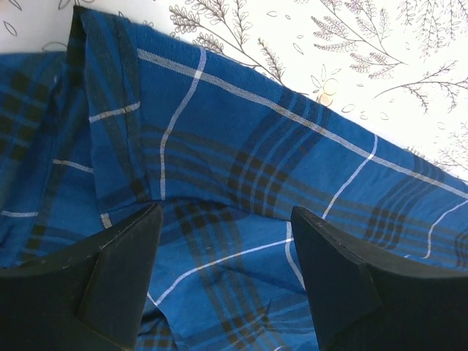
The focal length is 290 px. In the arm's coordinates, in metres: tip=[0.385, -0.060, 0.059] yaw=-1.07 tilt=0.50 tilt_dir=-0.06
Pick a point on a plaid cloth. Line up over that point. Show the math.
Plaid cloth: at (127, 121)
Where the gripper would land: (213, 188)
Gap right in the picture ≈ -0.042 m
Gap up in the picture ≈ 0.047 m
Picture right, in the arm's axes = (cos(yaw), sin(yaw)) = (cos(-1.07), sin(-1.07)) = (0.480, -0.877)
Picture up, in the arm's axes = (-sin(yaw), cos(yaw)) = (0.877, 0.480)
Move = gap right × picture right + gap up × picture up = -0.042 × (0.480, -0.877) + 0.047 × (0.877, 0.480) = (0.021, 0.059) m
Target = tip + move = (0.385, -0.060) + (0.021, 0.059) = (0.406, -0.001) m
Distance to move = √(0.021² + 0.059²) = 0.063 m
Lined up already (within 0.02 m)? 0.063 ≥ 0.02, so no
